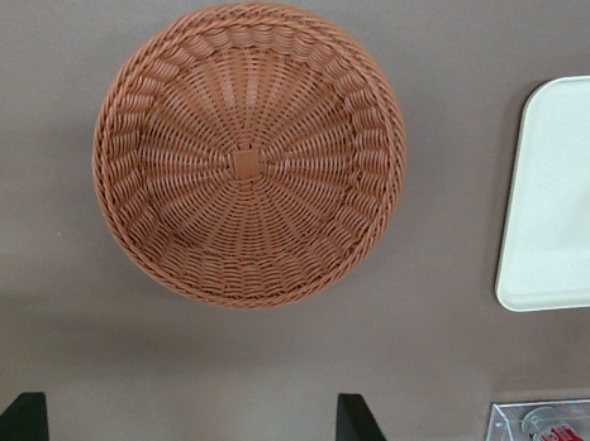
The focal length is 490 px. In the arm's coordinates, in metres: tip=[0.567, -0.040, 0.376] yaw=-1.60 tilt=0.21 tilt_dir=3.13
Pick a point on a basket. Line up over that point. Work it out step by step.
Basket: at (250, 162)
Where the gripper would land: (216, 165)
Offset right in the image ≈ 0.033 m
Offset up in the image ≈ 0.003 m
Image right, in the arm's axes = (cos(yaw), sin(yaw)) = (cos(-1.60), sin(-1.60)) = (-0.029, -1.000)
Image up, in the arm's axes = (-sin(yaw), cos(yaw)) = (1.000, -0.029)
Move = offset right · image right + offset up · image up = 0.033 · (-0.029, -1.000) + 0.003 · (1.000, -0.029) = (0.002, -0.033) m
Target = tip + move = (0.567, -0.040) + (0.002, -0.033) = (0.569, -0.073) m
Length of the move = √(0.002² + (-0.033)²) = 0.033 m
Lined up before moving (within 0.02 m)? 0.033 ≥ 0.02, so no
